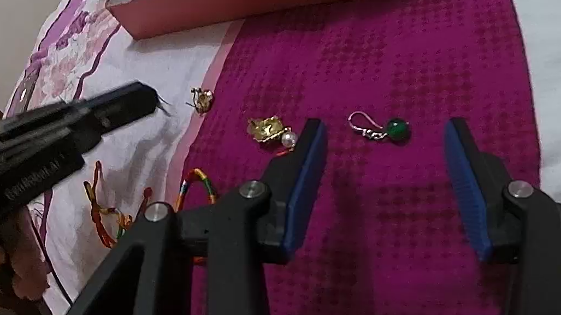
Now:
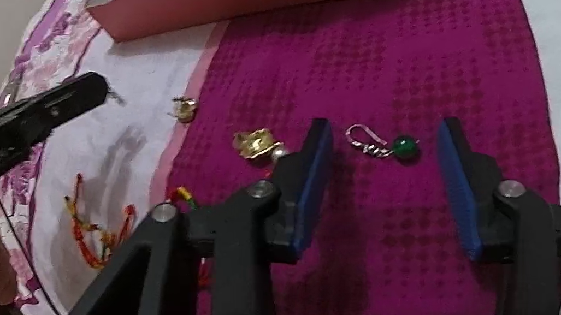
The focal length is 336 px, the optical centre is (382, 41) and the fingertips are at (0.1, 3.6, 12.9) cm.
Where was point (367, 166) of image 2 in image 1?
[365, 148]
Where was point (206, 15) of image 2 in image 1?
[222, 14]
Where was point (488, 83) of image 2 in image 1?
[477, 76]
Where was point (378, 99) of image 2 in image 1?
[377, 89]
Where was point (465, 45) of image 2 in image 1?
[458, 42]
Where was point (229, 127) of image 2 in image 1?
[243, 115]
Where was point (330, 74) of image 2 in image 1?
[335, 67]
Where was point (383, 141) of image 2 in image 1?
[379, 126]
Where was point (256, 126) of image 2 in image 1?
[267, 114]
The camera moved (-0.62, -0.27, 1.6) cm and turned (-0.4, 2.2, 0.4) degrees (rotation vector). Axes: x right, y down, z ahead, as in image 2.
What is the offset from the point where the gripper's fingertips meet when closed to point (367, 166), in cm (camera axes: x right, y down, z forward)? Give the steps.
In image 1: (365, 148)
Lens distortion: too large to triangulate
Estimated depth: about 12.2 cm
Right of the camera: about -0.6 cm
Down from the camera: about 4.8 cm
From the fingertips = (right, down, depth) - fingertips = (-0.6, 4.8, 12.2) - (0.1, 3.6, 12.9) = (-0.7, 1.2, -0.7) cm
Would closing now pinch that exact spot? yes
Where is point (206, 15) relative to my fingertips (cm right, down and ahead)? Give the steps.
In image 1: (222, 14)
Lens distortion: too large to triangulate
Estimated depth: about 20.1 cm
Right of the camera: about -11.7 cm
Down from the camera: about -1.7 cm
From the fingertips = (right, down, depth) - fingertips = (-11.7, -1.7, 20.1) - (0.1, 3.6, 12.9) = (-11.8, -5.3, 7.2) cm
Would closing now pinch that exact spot? no
